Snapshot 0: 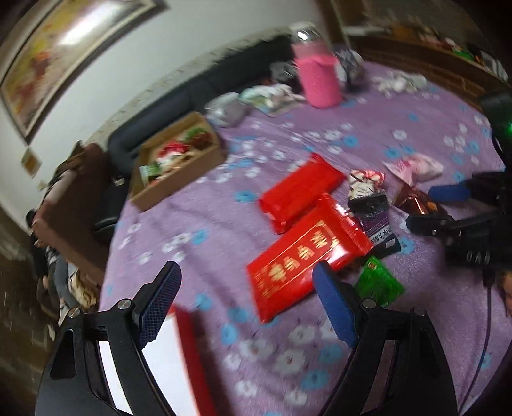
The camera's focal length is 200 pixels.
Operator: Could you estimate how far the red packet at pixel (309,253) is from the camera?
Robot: Estimated at 14.6 cm.
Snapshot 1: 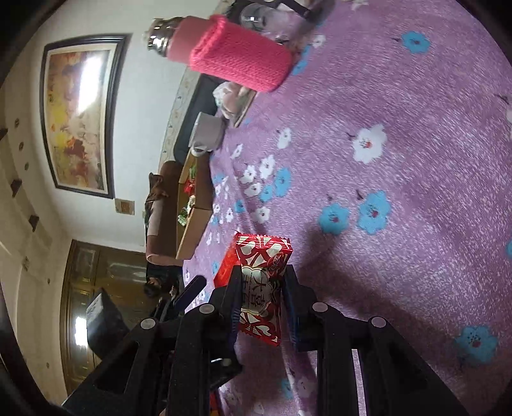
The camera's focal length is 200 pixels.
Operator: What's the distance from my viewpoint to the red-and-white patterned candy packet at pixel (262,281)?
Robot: About 11.1 cm from the camera.
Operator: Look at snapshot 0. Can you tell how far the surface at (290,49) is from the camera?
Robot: It's roughly 108.8 cm from the lens.
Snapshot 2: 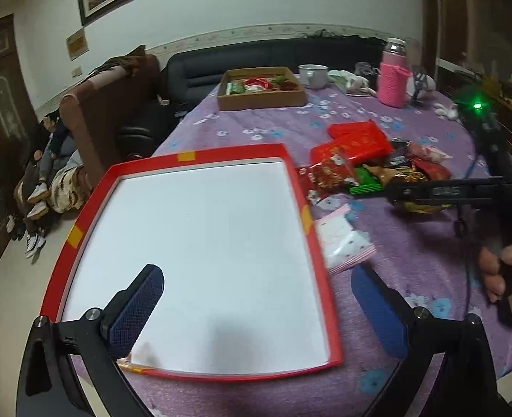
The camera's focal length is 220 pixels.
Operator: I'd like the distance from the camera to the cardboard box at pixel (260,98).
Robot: I'd say 45.0 cm.
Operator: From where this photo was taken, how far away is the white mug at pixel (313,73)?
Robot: Estimated at 51.1 cm.
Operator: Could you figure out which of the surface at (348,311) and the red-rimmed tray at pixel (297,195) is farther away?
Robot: The red-rimmed tray at pixel (297,195) is the farther one.
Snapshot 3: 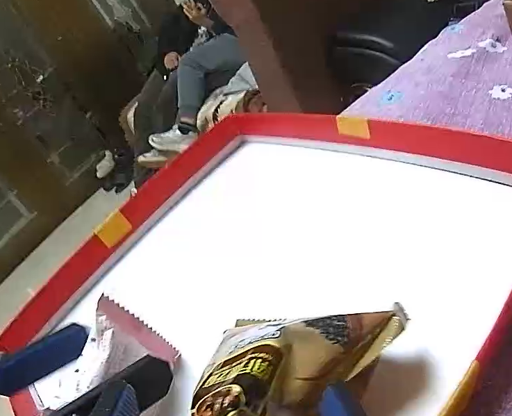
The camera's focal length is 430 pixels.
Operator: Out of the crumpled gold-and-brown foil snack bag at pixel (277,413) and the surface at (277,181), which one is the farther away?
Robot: The surface at (277,181), by depth.
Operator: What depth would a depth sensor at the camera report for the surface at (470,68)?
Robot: Maybe 31.0 cm.
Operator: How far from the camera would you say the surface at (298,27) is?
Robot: It's roughly 124.7 cm from the lens.
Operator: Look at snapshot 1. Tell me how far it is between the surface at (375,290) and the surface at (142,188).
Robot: Just about 241.9 cm.
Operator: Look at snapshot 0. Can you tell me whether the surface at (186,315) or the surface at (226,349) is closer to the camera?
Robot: The surface at (226,349) is nearer.
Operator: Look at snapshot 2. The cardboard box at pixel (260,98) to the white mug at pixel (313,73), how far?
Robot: Somewhere around 20.0 cm.
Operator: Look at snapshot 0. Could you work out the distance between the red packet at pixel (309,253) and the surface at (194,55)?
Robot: Approximately 164.9 cm.
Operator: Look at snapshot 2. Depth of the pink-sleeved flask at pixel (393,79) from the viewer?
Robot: It's roughly 39.8 cm from the lens.
